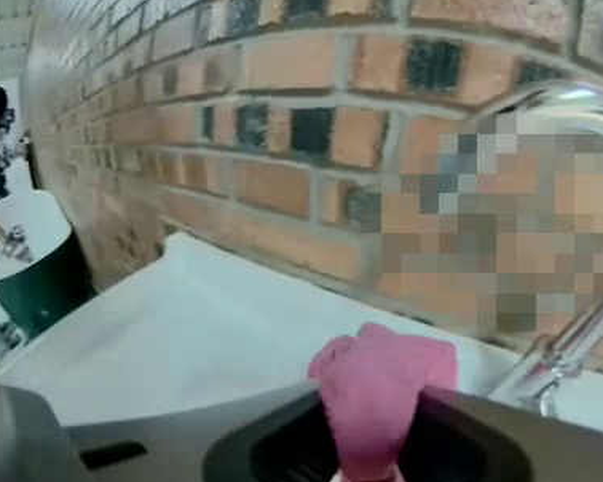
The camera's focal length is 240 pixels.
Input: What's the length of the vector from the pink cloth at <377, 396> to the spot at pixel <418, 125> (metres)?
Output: about 0.182 m
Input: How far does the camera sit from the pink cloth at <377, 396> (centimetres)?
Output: about 7.0 cm
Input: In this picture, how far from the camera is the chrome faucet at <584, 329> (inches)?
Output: about 3.0 in
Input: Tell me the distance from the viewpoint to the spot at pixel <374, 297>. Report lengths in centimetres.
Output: about 24.8 cm
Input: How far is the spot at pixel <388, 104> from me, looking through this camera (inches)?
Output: about 6.6 in
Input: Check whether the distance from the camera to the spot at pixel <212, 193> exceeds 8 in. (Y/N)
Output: Y
